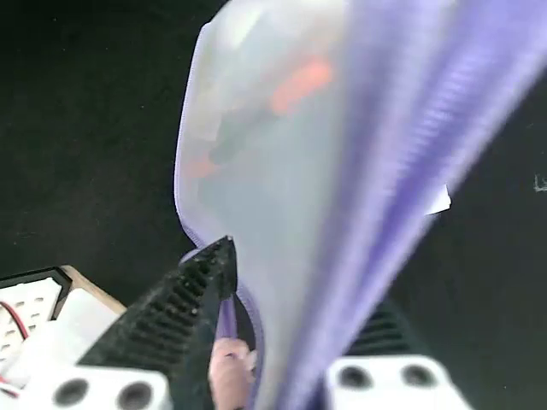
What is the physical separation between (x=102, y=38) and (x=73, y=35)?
1.5 centimetres

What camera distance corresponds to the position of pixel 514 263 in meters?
0.311

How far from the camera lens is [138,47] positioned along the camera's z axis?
0.214 metres

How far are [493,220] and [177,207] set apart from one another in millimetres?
235

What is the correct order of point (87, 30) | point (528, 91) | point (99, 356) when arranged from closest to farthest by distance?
point (99, 356) < point (87, 30) < point (528, 91)

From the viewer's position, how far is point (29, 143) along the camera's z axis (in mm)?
213

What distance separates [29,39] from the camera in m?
0.202

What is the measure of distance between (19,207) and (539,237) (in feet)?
1.214

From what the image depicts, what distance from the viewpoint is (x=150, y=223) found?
0.237 m

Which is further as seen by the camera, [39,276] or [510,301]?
[510,301]

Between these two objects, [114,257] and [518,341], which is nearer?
[114,257]

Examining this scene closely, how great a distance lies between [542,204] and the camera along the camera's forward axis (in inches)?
11.99

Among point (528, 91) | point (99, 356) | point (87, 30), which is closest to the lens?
point (99, 356)

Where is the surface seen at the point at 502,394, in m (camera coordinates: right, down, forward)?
(0.207, 0.171, 0.343)

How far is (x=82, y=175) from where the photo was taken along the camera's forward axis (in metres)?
0.222

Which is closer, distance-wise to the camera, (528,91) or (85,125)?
(85,125)

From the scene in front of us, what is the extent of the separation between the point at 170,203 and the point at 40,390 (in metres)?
0.167

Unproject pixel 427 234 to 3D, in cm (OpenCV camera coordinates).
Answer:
(11.7, 2.4, 28.6)

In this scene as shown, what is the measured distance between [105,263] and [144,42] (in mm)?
131

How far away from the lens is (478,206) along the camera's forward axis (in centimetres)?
29.0

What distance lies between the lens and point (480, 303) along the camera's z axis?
1.025ft

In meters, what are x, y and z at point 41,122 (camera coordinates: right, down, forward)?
(-0.123, -0.043, 0.211)
